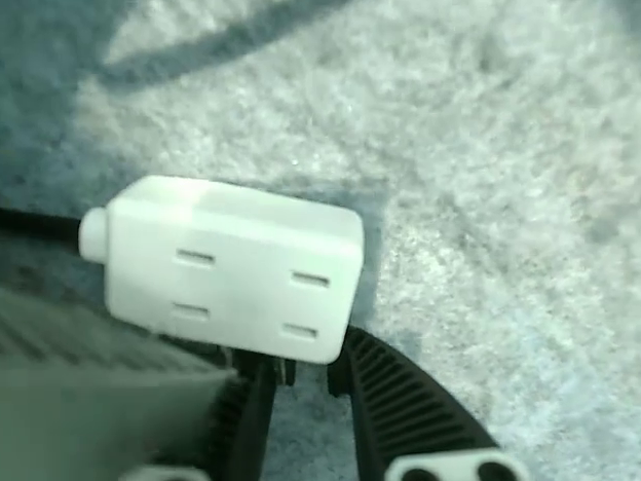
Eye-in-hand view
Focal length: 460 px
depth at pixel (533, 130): 0.094m.
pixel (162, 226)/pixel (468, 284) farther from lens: Pixel (468, 284).
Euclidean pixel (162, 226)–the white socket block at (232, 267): 0.014m.
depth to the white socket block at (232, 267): 0.086m.
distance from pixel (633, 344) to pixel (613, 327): 0.008m.
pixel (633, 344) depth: 0.114m.
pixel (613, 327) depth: 0.112m.
